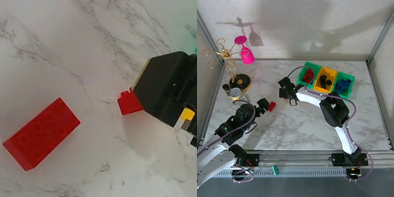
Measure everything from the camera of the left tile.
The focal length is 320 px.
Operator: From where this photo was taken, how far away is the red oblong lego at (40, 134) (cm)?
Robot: about 27.3 centimeters
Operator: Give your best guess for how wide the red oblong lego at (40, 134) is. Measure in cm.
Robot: about 3.2 centimeters
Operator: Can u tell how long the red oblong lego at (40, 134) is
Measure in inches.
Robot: about 2.5 inches
